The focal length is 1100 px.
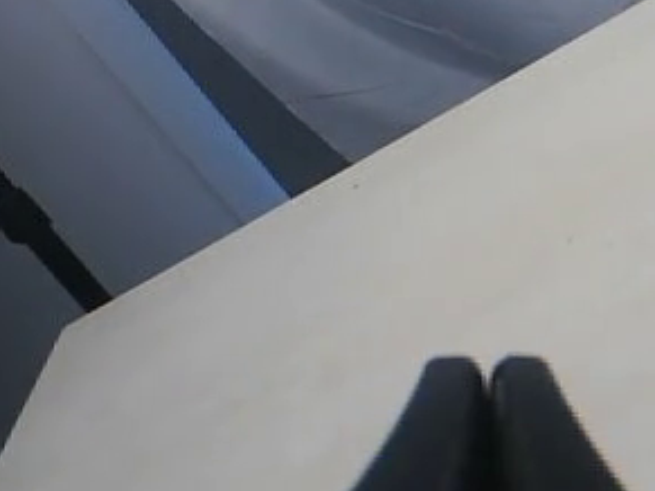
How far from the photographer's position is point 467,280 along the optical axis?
545mm

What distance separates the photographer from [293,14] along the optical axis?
964 millimetres

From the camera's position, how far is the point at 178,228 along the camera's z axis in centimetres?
118.9

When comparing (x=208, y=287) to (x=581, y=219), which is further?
(x=208, y=287)

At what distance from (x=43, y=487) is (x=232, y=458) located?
15.1 cm

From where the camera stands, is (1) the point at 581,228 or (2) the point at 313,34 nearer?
(1) the point at 581,228

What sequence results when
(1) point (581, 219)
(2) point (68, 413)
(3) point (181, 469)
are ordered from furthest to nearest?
(2) point (68, 413) > (3) point (181, 469) > (1) point (581, 219)

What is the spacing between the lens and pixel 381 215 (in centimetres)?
66.0

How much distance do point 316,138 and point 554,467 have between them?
3.195ft

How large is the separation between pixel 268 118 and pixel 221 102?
48mm

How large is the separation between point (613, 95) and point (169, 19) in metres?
0.538

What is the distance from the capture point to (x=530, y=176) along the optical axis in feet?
1.921

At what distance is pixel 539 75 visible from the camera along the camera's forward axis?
26.45 inches

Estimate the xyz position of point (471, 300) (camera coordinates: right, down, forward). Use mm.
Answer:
(69, 27, 530)

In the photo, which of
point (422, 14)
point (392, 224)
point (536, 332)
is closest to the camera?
point (536, 332)

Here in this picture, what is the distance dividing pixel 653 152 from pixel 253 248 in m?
0.296

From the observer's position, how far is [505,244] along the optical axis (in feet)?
1.798

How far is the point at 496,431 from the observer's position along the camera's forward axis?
0.326 feet

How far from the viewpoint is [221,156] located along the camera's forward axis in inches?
44.65

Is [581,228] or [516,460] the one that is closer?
[516,460]

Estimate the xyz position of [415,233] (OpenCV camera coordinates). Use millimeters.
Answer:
(48, -7, 617)

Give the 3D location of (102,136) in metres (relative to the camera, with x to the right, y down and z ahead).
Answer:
(-0.217, -0.108, 1.119)
